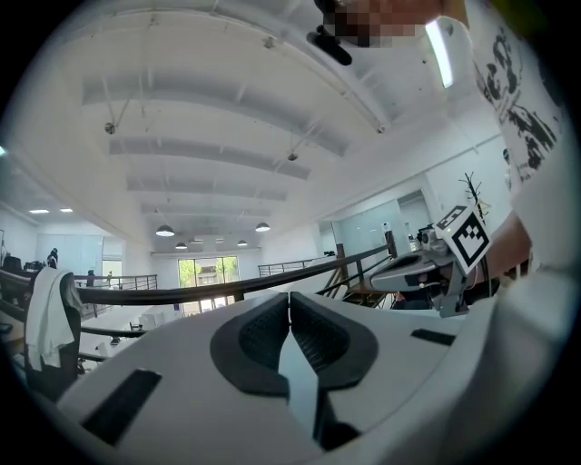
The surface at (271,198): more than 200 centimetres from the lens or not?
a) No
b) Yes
b)
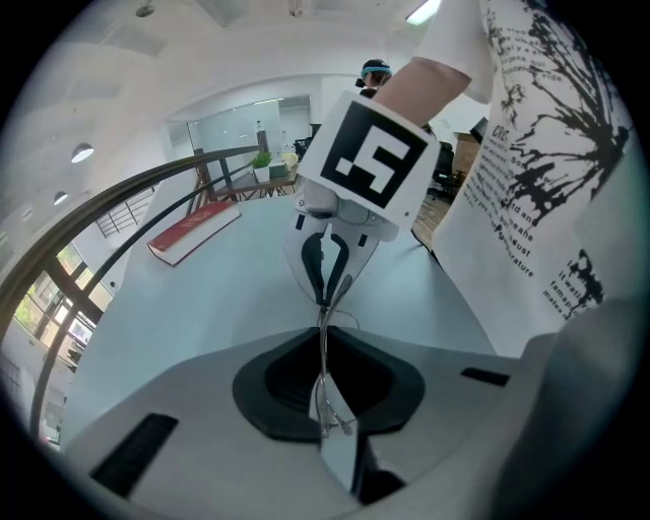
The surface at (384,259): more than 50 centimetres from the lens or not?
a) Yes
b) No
b)
